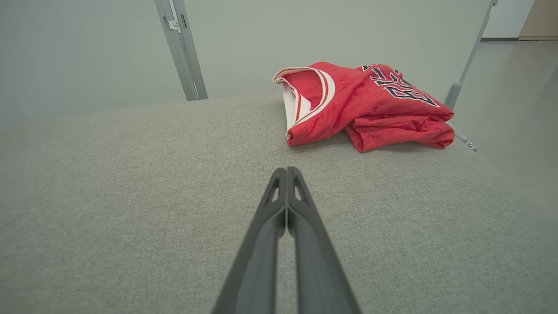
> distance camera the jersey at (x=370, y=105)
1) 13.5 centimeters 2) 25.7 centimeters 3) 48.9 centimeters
2
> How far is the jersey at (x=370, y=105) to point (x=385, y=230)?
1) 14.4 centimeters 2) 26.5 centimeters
1
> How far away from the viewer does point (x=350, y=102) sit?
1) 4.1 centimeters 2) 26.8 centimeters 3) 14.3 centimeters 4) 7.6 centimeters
2
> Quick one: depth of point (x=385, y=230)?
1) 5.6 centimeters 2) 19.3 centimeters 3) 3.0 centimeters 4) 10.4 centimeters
2
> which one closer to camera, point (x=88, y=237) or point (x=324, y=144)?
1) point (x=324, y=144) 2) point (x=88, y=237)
2
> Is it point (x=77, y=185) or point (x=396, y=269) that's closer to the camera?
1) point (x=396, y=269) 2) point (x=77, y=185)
1
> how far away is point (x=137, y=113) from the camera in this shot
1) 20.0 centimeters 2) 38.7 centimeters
2
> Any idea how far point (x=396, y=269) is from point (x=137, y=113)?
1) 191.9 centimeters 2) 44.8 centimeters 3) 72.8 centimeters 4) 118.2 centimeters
2
